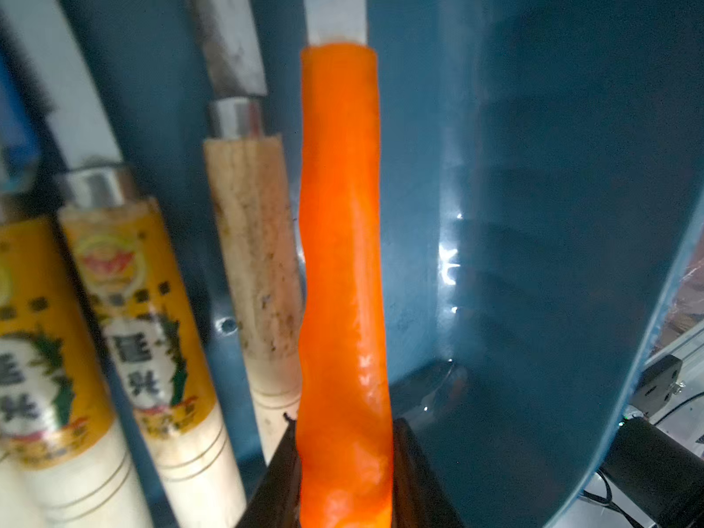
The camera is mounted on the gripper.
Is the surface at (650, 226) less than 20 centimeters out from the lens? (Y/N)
Y

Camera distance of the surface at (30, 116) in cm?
~6.3 centimeters

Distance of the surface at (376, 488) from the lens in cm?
~7.5 centimeters

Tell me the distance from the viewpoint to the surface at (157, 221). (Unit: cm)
~7.7 centimeters

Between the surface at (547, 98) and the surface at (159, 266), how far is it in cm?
~12.5 centimeters

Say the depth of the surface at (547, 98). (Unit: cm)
~9.5 centimeters

